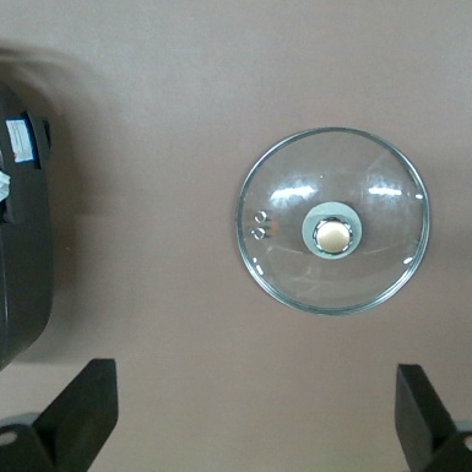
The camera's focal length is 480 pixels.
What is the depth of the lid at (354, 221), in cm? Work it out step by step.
Actual size ≈ 24.1 cm
Edge pixels: (237, 221), (429, 221)
Size in the image = 429 − 237 = 192 px
Depth = focal length × actual size / size in the image = 480 × 24.1 / 192 = 60.2 cm
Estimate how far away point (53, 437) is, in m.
0.11
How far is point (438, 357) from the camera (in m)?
0.63
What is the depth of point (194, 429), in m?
0.67
